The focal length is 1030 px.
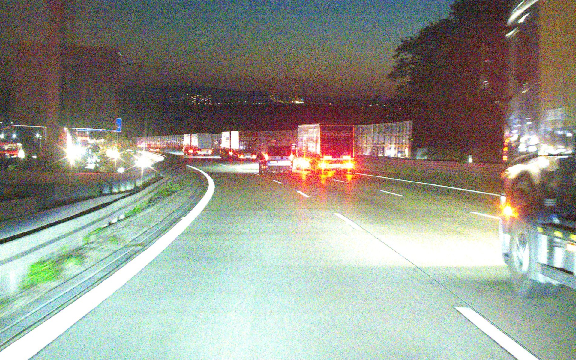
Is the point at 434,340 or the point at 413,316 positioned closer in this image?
the point at 434,340

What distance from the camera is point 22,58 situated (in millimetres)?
22472

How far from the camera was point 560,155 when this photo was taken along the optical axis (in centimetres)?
990

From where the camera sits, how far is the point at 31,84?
74.3ft

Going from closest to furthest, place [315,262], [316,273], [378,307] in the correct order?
1. [378,307]
2. [316,273]
3. [315,262]

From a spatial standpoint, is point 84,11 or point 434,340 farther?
point 84,11

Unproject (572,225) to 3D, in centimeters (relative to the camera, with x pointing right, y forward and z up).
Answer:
(264, 946, -45)

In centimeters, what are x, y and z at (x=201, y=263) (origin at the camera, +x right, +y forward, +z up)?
(-125, 1528, -128)

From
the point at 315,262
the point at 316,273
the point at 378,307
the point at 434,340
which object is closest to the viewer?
the point at 434,340

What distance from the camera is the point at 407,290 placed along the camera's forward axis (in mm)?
12102

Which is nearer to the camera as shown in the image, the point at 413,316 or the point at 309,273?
the point at 413,316

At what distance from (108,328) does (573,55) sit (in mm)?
4884

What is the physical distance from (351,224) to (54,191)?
11021mm

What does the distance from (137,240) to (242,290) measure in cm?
759

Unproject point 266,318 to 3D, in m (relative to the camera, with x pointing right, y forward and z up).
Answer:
(-0.19, 9.90, -1.36)

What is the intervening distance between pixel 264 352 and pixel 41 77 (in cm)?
1566

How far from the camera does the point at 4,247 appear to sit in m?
10.5

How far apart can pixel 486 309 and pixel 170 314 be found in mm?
3220

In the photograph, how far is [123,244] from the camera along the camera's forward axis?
1846cm

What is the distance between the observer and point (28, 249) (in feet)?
34.8

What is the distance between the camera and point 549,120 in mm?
10186

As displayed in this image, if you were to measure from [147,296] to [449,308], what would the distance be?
3376mm

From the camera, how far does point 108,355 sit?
8137mm
